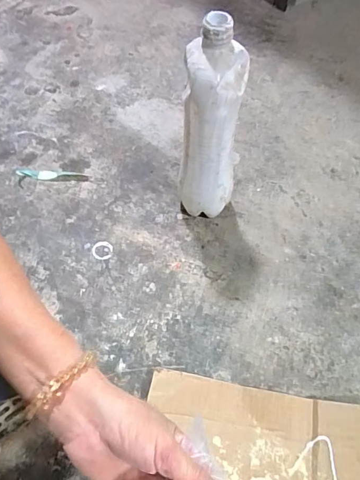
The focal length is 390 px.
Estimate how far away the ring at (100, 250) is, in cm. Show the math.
Endpoints: (90, 250), (113, 250)
Real size ≈ 3.3 cm
Size in pixels = 113 - 90 = 23 px
Depth = focal length · real size / size in pixels = 390 · 3.3 / 23 = 56.0 cm
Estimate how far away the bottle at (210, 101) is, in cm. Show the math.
Endpoints: (219, 10), (210, 217)
Real size ≈ 26.3 cm
Size in pixels = √((219 - 210)² + (217 - 10)²) = 207 px
Depth = focal length · real size / size in pixels = 390 · 26.3 / 207 = 49.6 cm
